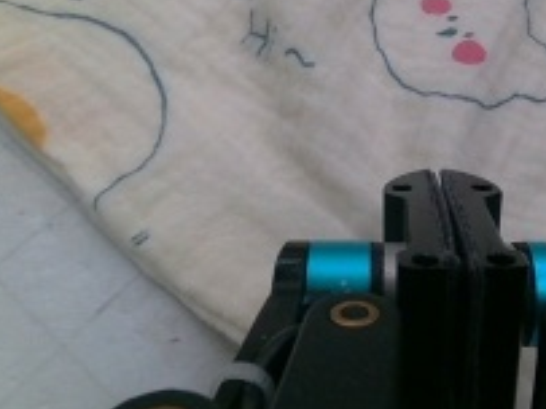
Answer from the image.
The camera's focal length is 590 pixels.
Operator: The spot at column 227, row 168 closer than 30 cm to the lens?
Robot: Yes.
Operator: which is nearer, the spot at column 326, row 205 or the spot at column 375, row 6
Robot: The spot at column 326, row 205.
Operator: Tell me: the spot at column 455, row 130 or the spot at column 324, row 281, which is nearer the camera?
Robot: The spot at column 324, row 281.
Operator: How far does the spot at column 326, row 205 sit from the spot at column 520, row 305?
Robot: Approximately 6.0 cm.
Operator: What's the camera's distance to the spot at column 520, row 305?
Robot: Approximately 7.2 cm.
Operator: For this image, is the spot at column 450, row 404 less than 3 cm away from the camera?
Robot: No.
